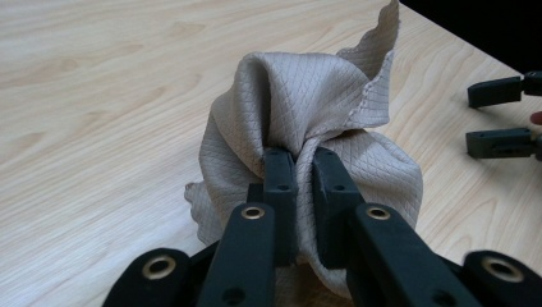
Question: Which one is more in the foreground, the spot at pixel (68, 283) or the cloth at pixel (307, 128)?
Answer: It's the cloth at pixel (307, 128).

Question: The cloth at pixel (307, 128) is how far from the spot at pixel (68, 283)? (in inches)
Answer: Around 5.3 inches.

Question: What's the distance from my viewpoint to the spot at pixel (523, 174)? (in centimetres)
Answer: 23.6 centimetres, roughly.

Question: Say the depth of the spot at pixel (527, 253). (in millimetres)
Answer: I'd say 190 millimetres.

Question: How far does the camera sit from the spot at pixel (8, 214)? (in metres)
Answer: I'd estimate 0.146 metres.

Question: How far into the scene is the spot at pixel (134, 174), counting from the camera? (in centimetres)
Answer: Around 17.2 centimetres.

